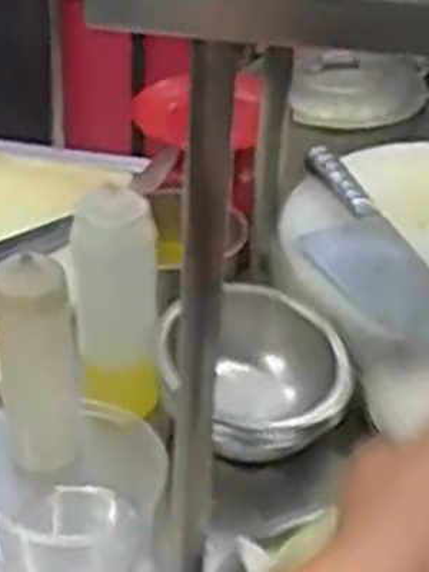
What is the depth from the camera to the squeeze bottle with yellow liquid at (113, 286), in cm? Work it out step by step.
Edge pixels: (112, 184), (116, 405)
Physical size across the view: about 18.6 cm
Size in pixels = sqrt((116 - 112)^2 + (405 - 184)^2) = 221 px
Focal length: about 1080 px
Depth = focal length * physical size / size in pixels = 1080 * 18.6 / 221 = 90.9 cm
